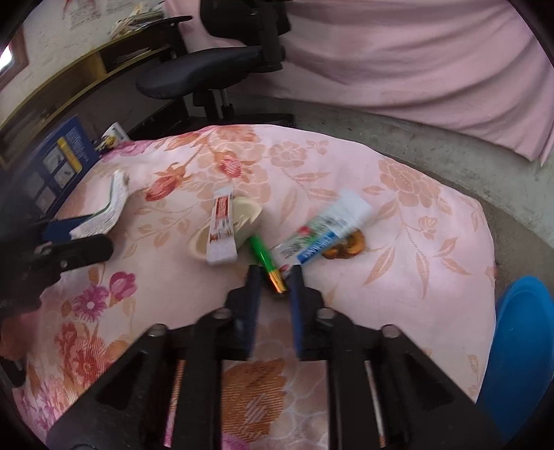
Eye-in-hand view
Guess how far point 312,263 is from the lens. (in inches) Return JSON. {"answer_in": 5.0}
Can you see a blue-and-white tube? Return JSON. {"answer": true}
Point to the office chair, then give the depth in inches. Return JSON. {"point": [222, 62], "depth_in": 16.0}
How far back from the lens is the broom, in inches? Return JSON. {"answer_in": null}
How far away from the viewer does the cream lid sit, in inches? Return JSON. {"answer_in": 5.3}
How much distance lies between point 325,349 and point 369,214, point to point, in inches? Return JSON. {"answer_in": 3.9}
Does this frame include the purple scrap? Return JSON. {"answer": false}
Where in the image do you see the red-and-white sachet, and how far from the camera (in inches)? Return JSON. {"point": [222, 228], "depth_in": 4.7}
